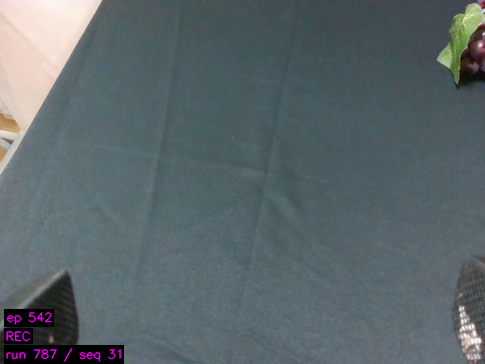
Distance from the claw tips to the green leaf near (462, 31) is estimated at 43.8 cm.
